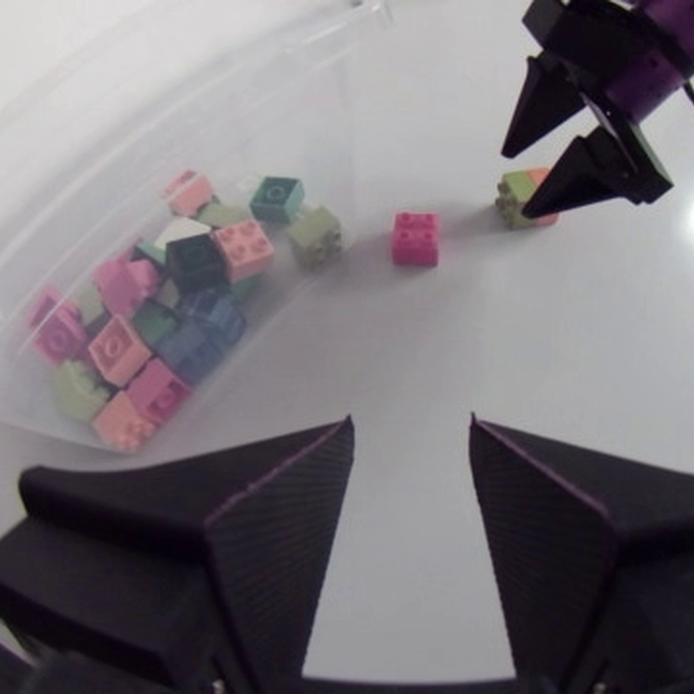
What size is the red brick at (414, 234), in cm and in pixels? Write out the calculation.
Real size ≈ 3.8 cm
Opposite edges: (414, 213), (414, 266)
Size in pixels = 266 − 213 = 53 px
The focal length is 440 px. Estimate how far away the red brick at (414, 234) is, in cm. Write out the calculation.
Depth = focal length × real size ÷ size in pixels = 440 × 3.8 ÷ 53 = 31.5 cm
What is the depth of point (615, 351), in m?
0.268
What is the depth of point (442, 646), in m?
0.184
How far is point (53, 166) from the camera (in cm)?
39.1
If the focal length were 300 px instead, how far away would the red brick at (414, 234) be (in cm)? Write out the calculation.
Depth = focal length × real size ÷ size in pixels = 300 × 3.8 ÷ 53 = 21.5 cm
